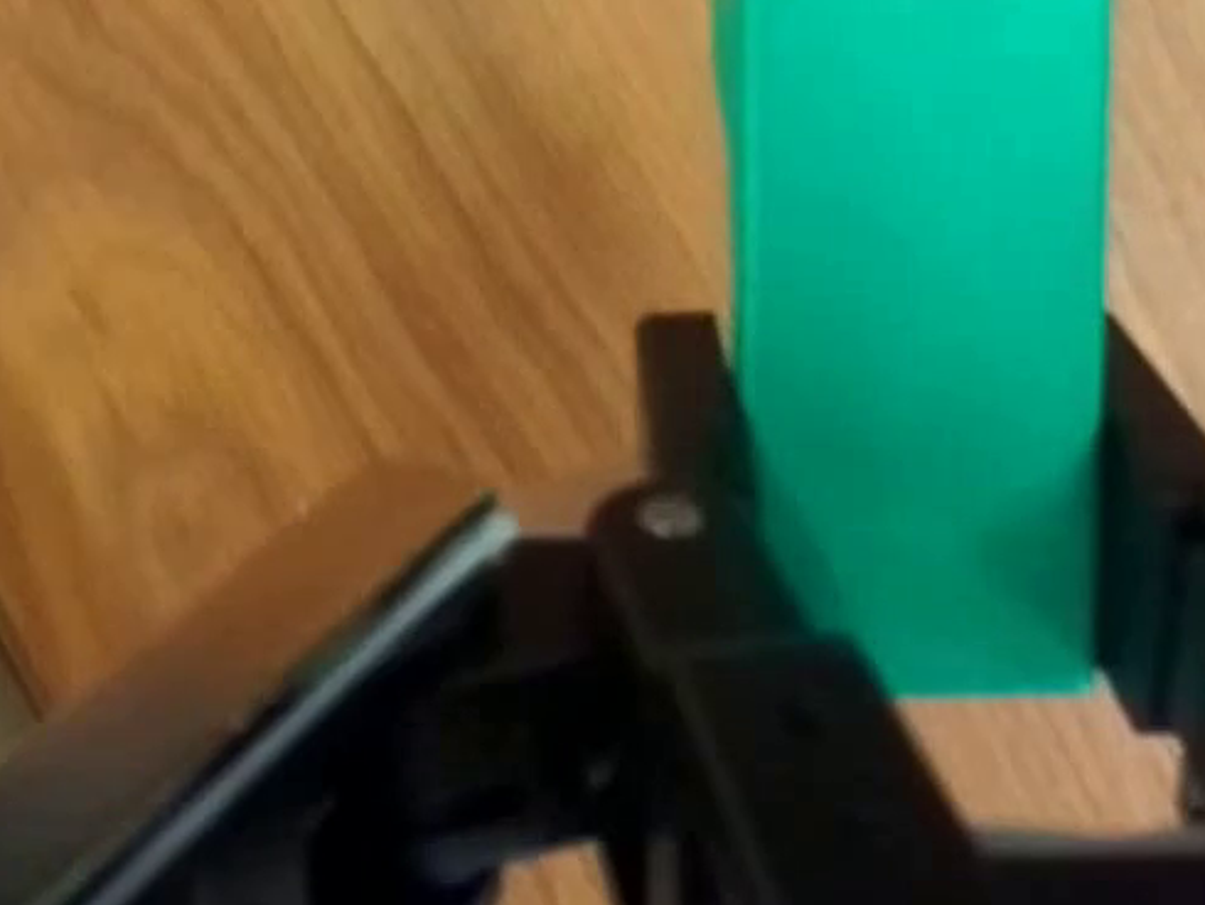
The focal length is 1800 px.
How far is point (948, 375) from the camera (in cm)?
14.9
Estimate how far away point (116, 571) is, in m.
0.269
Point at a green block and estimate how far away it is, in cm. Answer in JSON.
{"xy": [908, 79], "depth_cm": 14.6}
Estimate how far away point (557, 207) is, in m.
0.267
